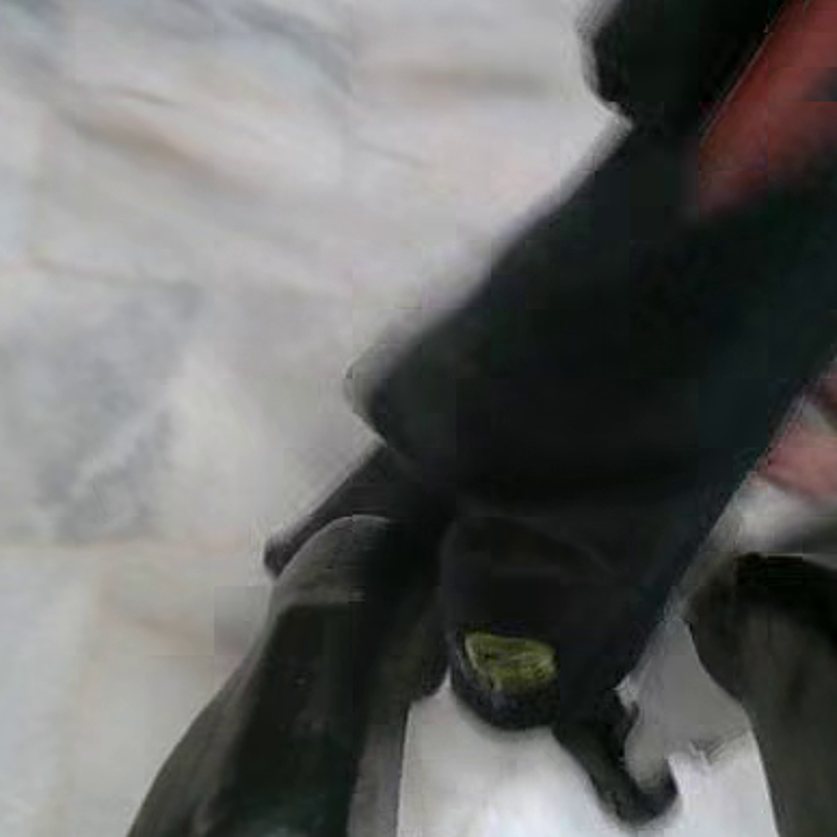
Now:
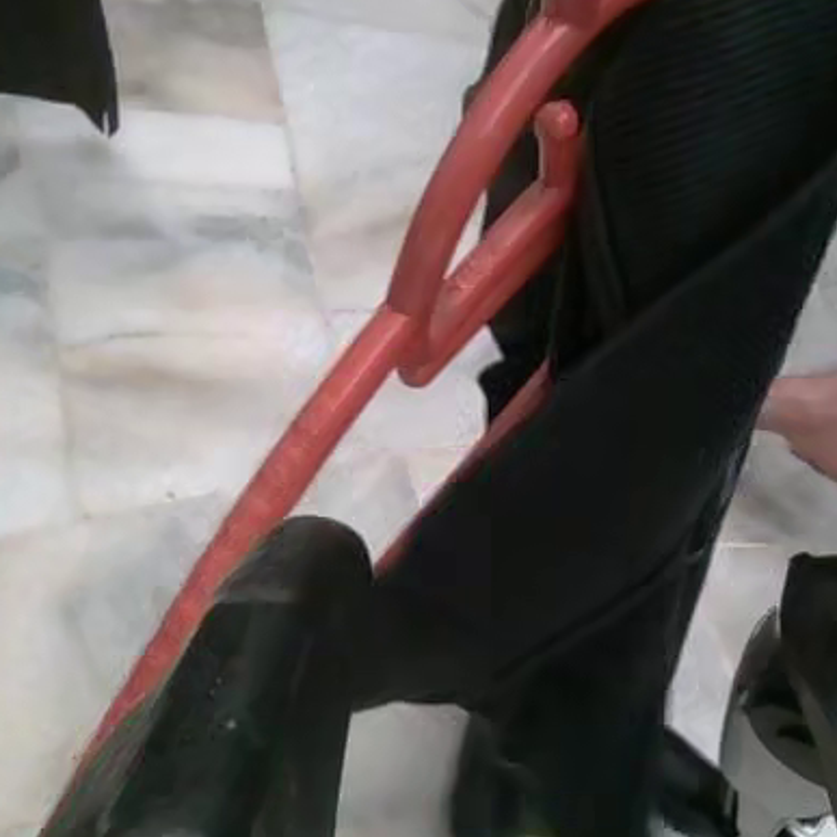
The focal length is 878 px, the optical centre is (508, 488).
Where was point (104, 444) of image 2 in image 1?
[83, 198]
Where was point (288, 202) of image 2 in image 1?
[341, 14]
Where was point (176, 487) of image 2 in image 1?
[145, 265]
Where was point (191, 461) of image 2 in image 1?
[170, 245]
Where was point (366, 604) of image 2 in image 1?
on the gripper
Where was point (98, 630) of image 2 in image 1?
[27, 384]
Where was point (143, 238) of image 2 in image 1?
[179, 0]
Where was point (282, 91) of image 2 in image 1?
out of view
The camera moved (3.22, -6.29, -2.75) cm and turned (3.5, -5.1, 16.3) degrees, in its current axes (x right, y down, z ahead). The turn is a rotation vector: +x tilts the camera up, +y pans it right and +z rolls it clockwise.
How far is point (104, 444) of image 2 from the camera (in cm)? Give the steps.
Same point in image 1: (83, 198)
Lens distortion: small
Without the rotation = (83, 198) rotated by (-3.5, 5.1, -16.3) degrees = (127, 378)
Shift in y = 378 - 444 = -66 px
Pixels from centre = 378 - 488 = -110 px
Depth = (focal length · move down - pixels from centre · move ahead) / shift = (878 · (-6.29) - (-110) · (-2.75)) / (-66) = (-5522.62 - 302.5) / (-66) = -5825.12 / (-66) = 88.3 cm
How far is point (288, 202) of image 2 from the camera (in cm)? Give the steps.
Same point in image 1: (341, 14)
Lens distortion: small
Without the rotation = (341, 14) rotated by (-3.5, 5.1, -16.3) degrees = (311, 140)
Shift in y = 140 - 202 = -62 px
Pixels from centre = 140 - 488 = -348 px
Depth = (focal length · move down - pixels from centre · move ahead) / shift = (878 · (-6.29) - (-348) · (-2.75)) / (-62) = (-5522.62 - 957) / (-62) = -6479.62 / (-62) = 104.5 cm
